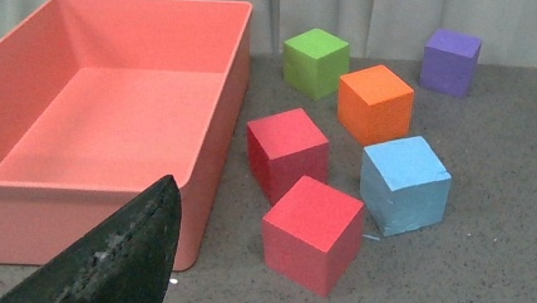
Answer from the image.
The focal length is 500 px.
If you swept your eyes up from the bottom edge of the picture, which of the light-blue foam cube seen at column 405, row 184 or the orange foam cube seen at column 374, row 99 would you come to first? the light-blue foam cube
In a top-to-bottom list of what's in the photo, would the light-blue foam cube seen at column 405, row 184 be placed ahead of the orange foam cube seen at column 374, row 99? no
